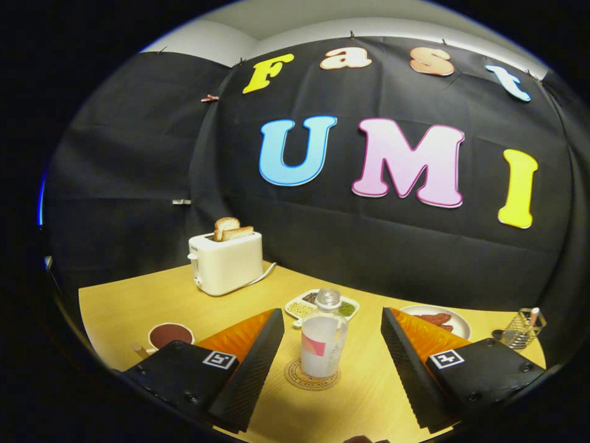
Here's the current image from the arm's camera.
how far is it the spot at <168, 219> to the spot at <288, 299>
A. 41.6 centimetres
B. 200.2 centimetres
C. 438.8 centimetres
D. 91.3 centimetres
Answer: D
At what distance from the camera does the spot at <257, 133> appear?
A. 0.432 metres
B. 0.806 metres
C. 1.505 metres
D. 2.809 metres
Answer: B
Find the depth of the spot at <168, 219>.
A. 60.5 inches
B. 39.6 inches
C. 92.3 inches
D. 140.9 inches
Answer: B
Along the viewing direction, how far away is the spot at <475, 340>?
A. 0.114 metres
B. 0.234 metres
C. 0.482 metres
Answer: B
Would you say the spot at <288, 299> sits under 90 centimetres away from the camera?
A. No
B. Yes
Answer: B
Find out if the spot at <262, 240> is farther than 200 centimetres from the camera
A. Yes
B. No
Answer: B
